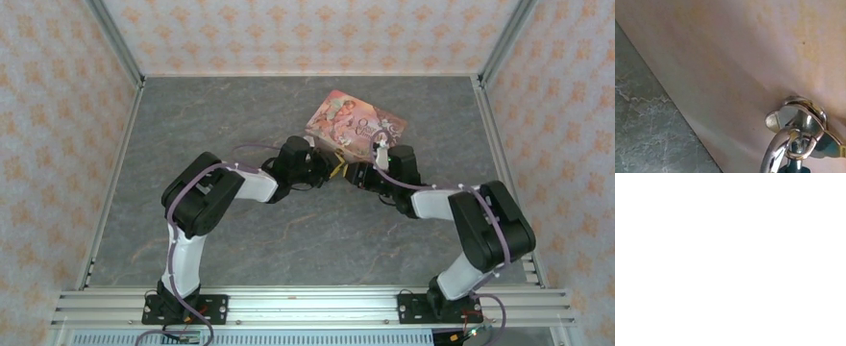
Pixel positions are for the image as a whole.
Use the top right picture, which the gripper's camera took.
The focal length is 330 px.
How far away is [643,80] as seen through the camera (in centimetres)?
11.2

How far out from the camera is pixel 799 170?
0.088m

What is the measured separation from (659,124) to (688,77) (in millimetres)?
30

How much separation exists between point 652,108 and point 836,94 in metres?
0.069

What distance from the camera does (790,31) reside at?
63 millimetres

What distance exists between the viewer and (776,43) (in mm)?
68

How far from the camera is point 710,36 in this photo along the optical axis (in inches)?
3.10

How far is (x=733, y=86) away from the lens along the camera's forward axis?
0.092 m

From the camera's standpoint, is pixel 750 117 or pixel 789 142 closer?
pixel 789 142

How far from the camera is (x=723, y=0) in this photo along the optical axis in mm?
67

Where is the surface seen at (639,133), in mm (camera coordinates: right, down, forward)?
(-30, 16, 115)

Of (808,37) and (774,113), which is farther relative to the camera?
(774,113)

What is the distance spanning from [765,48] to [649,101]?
0.192ft

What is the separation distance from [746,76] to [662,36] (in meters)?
0.025

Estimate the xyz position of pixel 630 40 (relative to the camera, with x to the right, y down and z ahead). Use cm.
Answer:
(-2.9, -1.4, 10.2)

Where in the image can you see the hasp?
(804, 121)

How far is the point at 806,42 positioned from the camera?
0.063m

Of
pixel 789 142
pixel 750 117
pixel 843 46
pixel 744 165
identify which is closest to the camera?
pixel 843 46
